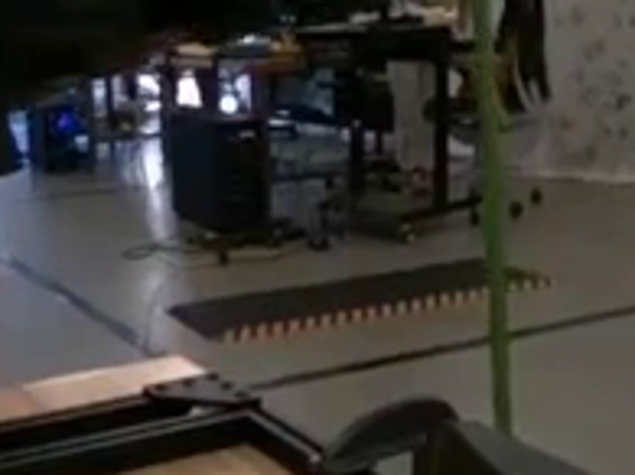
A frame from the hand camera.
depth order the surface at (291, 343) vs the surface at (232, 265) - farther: surface at (232, 265)
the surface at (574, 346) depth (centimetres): 340
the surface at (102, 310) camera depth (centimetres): 370
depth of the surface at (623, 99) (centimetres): 558
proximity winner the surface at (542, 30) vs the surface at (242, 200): surface at (242, 200)
